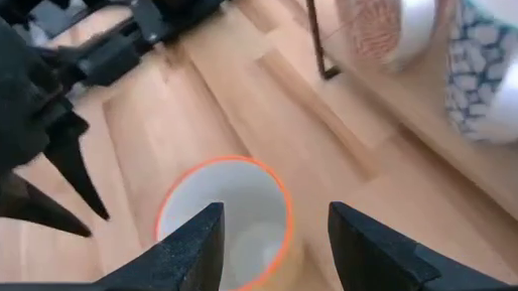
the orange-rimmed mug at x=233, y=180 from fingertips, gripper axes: Left 2.3 cm; down 3.8 cm; forward 10.9 cm
